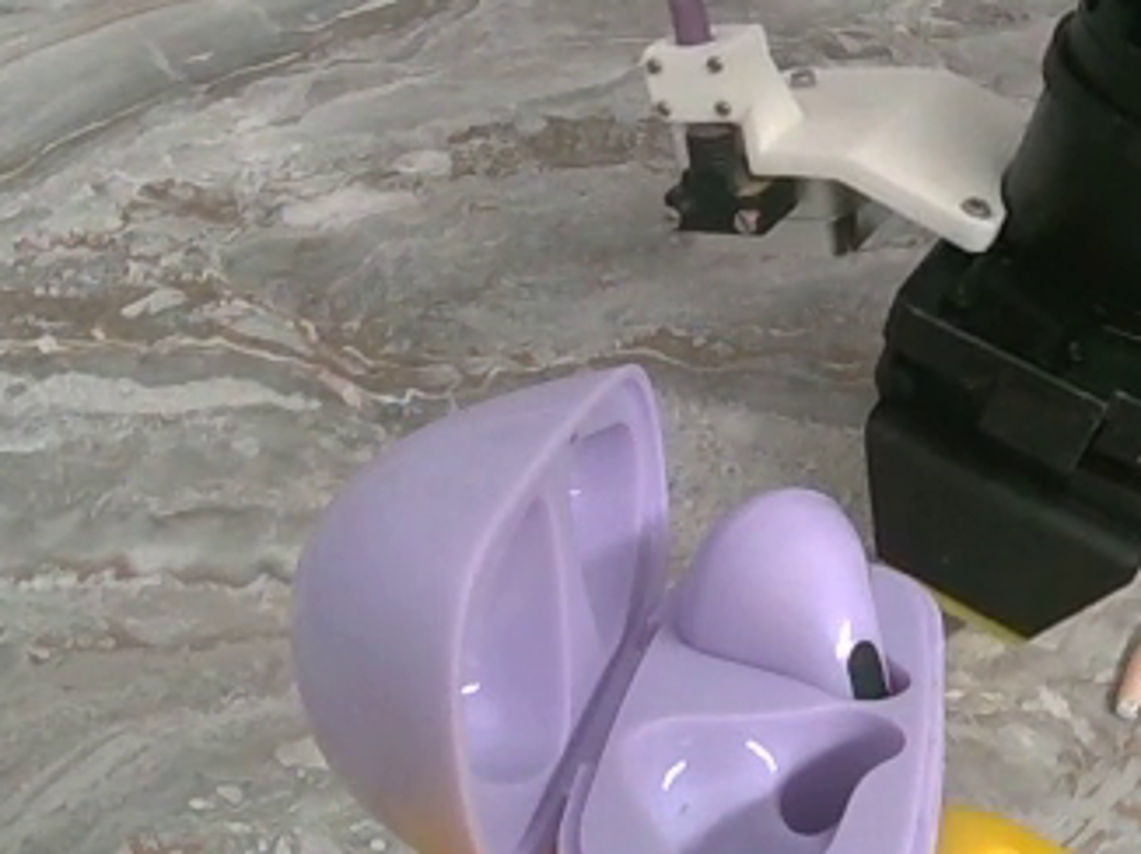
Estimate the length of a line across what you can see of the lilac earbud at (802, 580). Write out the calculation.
Real span ≈ 1.3 cm
Edges: (774, 671), (829, 497)
Apparent span = sqrt((829 - 774)^2 + (671 - 497)^2) = 182 px
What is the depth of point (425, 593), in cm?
7.0
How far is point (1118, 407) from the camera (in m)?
0.24
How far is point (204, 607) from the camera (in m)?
0.30
